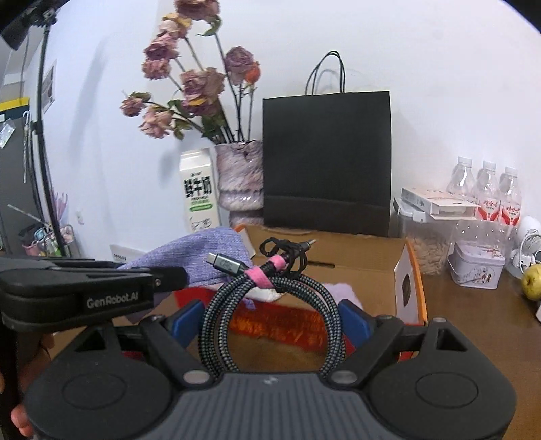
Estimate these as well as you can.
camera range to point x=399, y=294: 0.345 meters
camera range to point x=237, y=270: 0.155 meters
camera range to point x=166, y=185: 0.778 meters
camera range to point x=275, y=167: 0.480 meters
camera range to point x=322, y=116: 0.401 meters
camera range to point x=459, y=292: 0.346 meters
